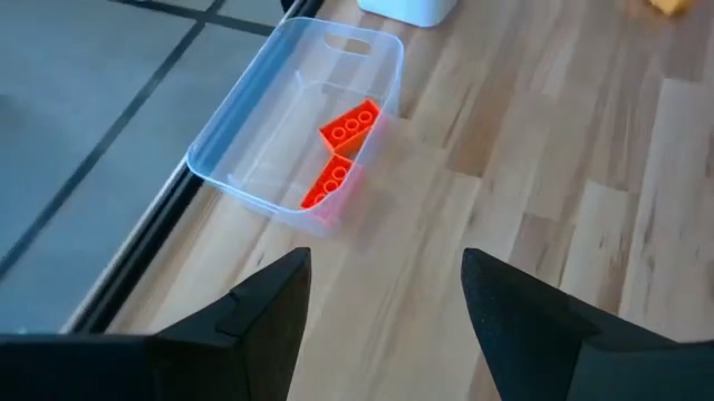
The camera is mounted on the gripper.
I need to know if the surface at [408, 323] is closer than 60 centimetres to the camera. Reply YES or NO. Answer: YES.
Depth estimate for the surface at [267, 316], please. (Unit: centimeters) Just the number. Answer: 6.8
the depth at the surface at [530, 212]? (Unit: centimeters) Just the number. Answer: 32.0
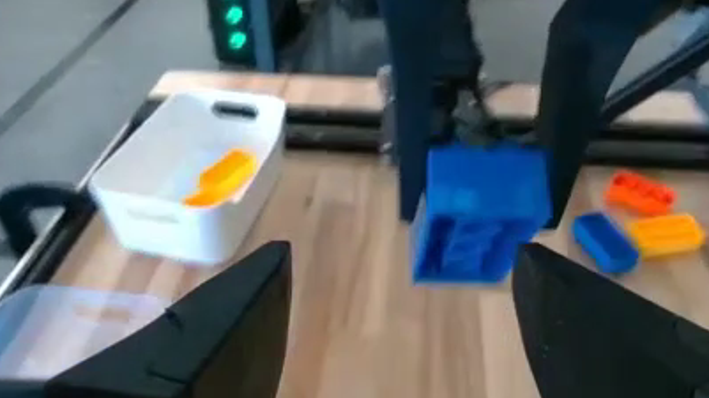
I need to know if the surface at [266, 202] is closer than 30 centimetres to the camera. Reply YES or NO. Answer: NO.
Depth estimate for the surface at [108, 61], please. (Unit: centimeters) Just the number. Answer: 275.0
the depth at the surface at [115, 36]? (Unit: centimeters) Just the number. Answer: 295.5
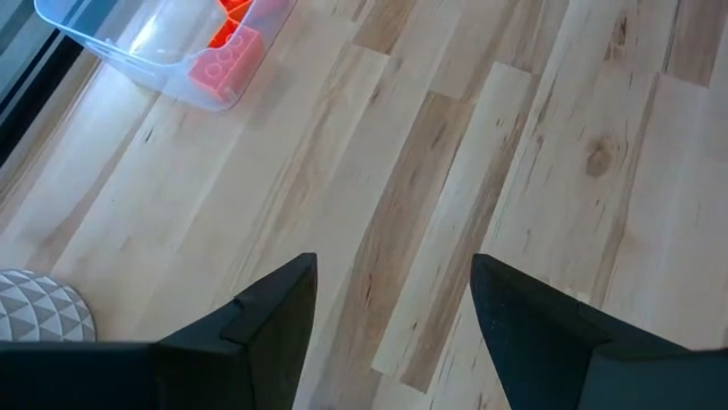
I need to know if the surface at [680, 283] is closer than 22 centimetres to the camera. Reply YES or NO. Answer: NO.
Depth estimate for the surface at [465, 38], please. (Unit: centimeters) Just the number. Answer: 32.8
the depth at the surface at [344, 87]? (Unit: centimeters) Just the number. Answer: 32.1
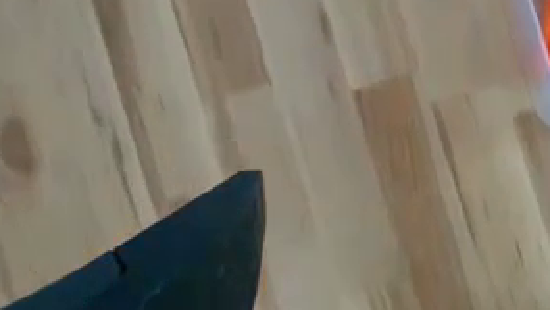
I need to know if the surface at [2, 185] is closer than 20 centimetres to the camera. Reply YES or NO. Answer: NO.
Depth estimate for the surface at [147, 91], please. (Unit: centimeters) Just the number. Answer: 38.9
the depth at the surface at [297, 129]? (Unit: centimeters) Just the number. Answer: 38.4
